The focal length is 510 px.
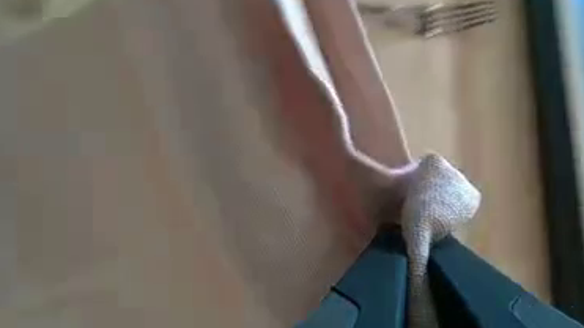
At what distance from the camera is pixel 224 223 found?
163mm

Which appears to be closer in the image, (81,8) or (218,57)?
(218,57)

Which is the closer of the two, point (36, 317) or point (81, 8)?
point (36, 317)

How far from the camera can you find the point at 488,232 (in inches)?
12.21

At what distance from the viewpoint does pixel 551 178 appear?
31.5cm

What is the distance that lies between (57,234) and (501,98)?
11.21 inches

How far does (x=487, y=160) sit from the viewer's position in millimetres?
324

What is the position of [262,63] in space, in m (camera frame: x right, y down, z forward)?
(-0.009, -0.031, 0.161)

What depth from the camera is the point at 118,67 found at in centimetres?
32.8

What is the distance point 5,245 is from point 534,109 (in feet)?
1.08

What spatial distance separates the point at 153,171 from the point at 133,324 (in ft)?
0.28

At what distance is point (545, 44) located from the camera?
34.0cm

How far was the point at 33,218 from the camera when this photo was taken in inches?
11.82

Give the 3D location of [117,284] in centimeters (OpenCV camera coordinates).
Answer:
(-9.3, 6.5, 29.3)

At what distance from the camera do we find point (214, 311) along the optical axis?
29.1 cm

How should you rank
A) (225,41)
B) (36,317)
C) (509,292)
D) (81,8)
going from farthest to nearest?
1. (81,8)
2. (36,317)
3. (225,41)
4. (509,292)

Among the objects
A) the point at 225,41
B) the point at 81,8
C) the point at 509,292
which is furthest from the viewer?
the point at 81,8

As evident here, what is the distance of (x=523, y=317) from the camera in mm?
63

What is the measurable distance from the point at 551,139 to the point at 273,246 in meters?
0.25

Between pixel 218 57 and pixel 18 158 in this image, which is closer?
pixel 218 57

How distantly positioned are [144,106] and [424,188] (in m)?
0.25

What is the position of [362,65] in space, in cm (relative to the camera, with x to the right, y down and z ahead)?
(2.1, -2.9, 14.8)

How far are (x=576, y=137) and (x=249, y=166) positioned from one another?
0.26 m
